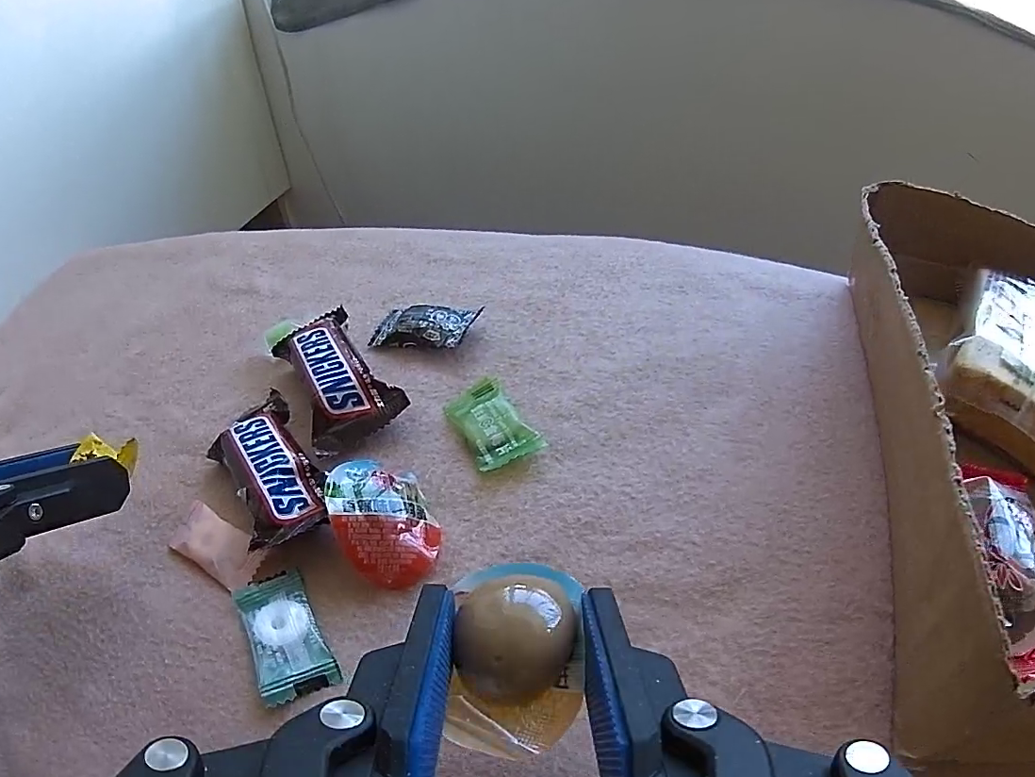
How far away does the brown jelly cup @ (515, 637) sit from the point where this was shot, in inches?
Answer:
4.3 inches
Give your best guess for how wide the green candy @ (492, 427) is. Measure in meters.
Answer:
0.023 meters
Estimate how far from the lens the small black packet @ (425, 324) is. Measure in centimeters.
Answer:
25.5 centimeters
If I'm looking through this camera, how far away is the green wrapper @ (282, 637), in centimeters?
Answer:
16.6 centimeters
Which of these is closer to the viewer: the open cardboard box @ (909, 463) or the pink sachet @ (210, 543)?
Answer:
the open cardboard box
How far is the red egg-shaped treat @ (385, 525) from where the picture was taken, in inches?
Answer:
7.1 inches
